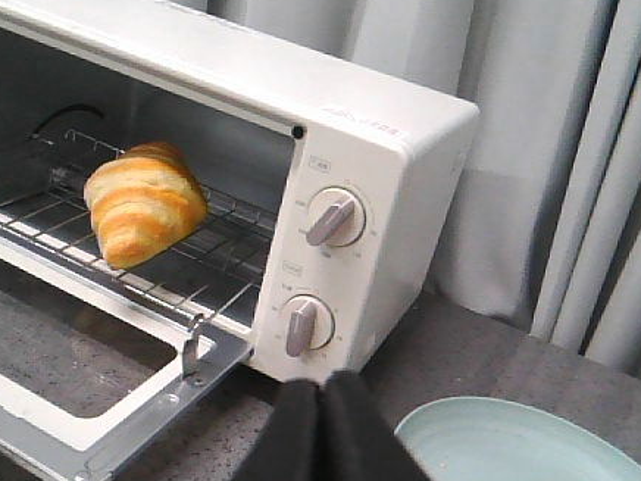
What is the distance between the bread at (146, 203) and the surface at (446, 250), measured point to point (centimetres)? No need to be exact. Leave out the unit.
37

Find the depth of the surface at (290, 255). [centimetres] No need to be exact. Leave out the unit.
46

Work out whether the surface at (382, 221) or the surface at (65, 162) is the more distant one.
surface at (65, 162)

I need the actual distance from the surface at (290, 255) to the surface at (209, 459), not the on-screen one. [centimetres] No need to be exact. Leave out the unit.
13

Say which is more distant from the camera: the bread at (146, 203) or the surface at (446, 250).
surface at (446, 250)

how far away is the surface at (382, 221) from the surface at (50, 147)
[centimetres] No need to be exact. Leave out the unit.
35

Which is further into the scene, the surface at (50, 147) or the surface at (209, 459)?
surface at (50, 147)

